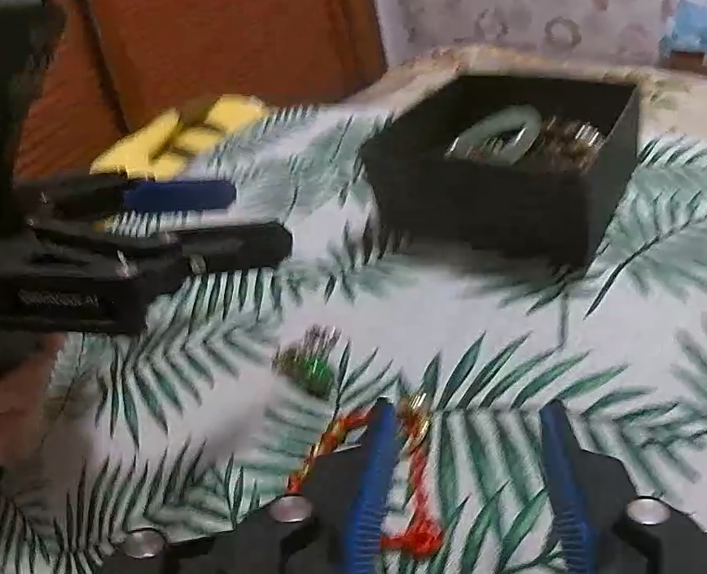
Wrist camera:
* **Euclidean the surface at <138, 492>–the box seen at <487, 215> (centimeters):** 22
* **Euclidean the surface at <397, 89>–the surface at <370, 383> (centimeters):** 119
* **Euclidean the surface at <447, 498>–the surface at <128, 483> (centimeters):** 15
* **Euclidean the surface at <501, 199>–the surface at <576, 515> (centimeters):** 18
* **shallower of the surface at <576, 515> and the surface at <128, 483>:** surface at <576, 515>
